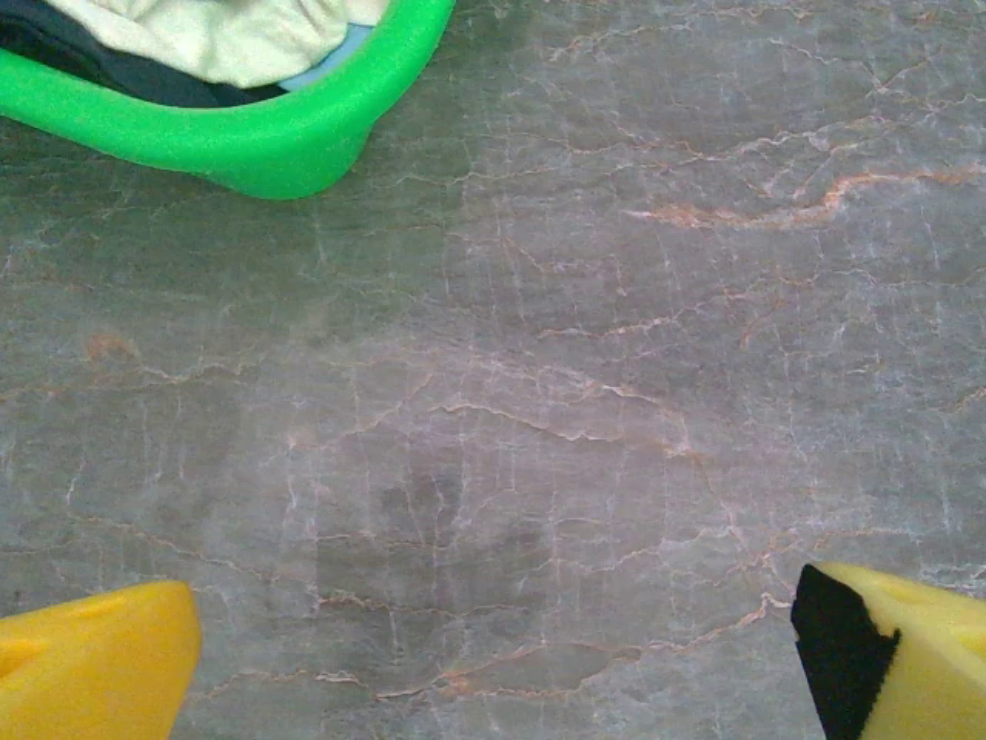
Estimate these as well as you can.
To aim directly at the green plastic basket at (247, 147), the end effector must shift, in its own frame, up.
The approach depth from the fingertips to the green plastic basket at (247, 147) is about 9.0 cm.
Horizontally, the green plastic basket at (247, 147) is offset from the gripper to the left.
